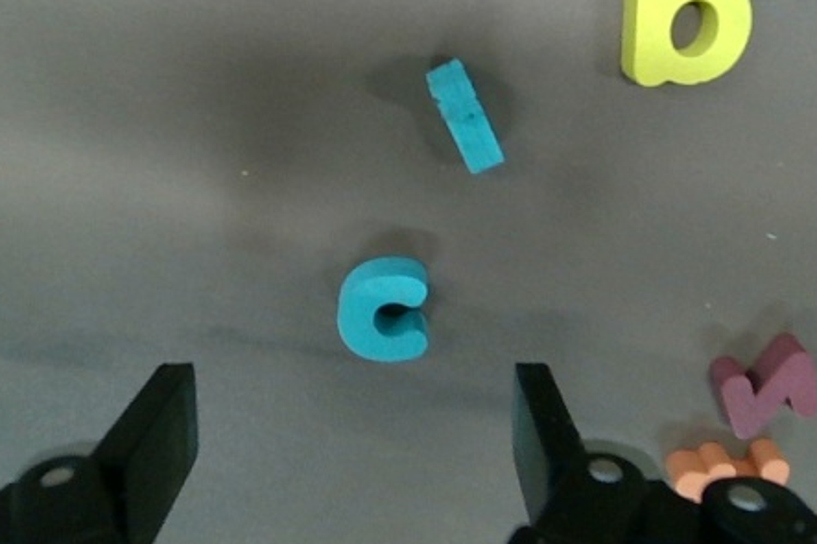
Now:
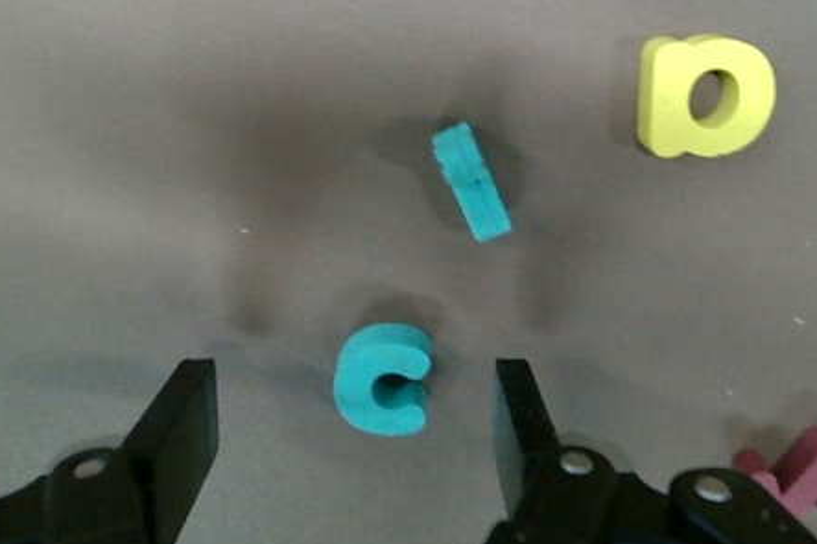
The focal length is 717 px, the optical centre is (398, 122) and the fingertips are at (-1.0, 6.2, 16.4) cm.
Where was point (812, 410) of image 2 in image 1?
[782, 318]
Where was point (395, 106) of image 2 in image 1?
[388, 45]
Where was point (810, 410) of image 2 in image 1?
[781, 318]
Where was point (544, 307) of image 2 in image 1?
[536, 233]
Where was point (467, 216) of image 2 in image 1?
[461, 149]
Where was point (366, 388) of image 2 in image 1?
[368, 319]
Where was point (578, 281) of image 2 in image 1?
[567, 207]
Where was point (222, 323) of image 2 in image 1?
[223, 264]
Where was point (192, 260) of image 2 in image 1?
[190, 205]
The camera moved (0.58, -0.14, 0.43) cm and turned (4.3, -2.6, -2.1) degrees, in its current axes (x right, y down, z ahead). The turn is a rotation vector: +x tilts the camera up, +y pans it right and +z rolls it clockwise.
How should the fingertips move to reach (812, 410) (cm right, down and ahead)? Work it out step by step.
In image 1: (782, 318)
Lens distortion: small
Corrected for the turn = (782, 318) rotated by (-4.3, 2.6, 2.1) degrees = (826, 399)
Disparity in x = 826 - 812 = 14 px
Pixels from centre = 826 - 398 = 428 px
Depth = (focal length * move right - pixels from centre * move ahead) / disparity = (717 * 0.58 - 428 * 0.43) / 14 = (415.86 - 184.04) / 14 = 231.82 / 14 = 16.6 cm
Right of the camera ≈ 9.7 cm
Down from the camera ≈ 6.8 cm
From the fingertips = (right, down, depth) - fingertips = (9.7, 6.8, 16.6) - (-1.0, 6.2, 16.4) = (10.7, 0.6, 0.2) cm
Between the fingers? no
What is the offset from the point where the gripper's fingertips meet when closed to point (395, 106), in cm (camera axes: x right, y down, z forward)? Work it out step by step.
In image 1: (388, 45)
Lens distortion: small
Corrected for the turn = (388, 45) rotated by (-4.3, 2.6, 2.1) degrees = (422, 99)
Disparity in x = 422 - 395 = 27 px
Pixels from centre = 422 - 398 = 24 px
Depth = (focal length * move right - pixels from centre * move ahead) / disparity = (717 * 0.58 - 24 * 0.43) / 27 = (415.86 - 10.32) / 27 = 405.54 / 27 = 15.0 cm
Right of the camera = (x - centre x) * depth / focal length = (395 - 398) * 15.0 / 717 = -0.1 cm
Down from the camera = (y - centre y) * depth / focal length = (106 - 122) * 15.0 / 717 = -0.3 cm
From the fingertips = (right, down, depth) - fingertips = (-0.1, -0.3, 15.0) - (-1.0, 6.2, 16.4) = (0.9, -6.5, -1.4) cm
Between the fingers? no
